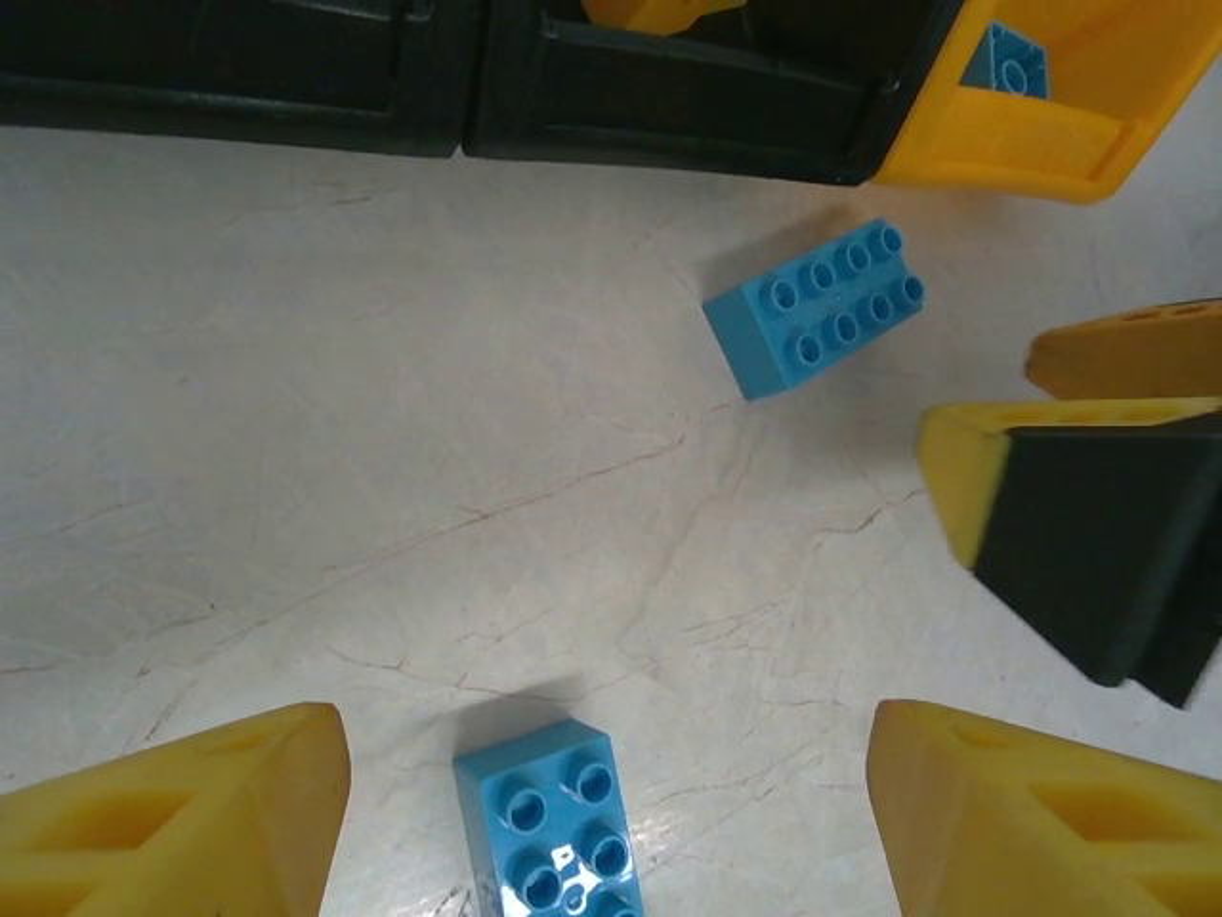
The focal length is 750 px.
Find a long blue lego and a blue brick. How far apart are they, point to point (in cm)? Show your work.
Long blue lego: pixel (1007, 62), depth ≈ 26.2 cm
Blue brick: pixel (795, 319), depth ≈ 20.8 cm
Offset across the image ≈ 13.5 cm
Depth offset = 26.2 - 20.8 = 5.4 cm
Straight-line distance = √(offset across the image² + depth offset²) = √(13.5² + 5.4²) = 14.5 cm
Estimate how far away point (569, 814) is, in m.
0.16
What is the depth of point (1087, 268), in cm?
31.0
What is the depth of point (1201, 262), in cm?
35.4
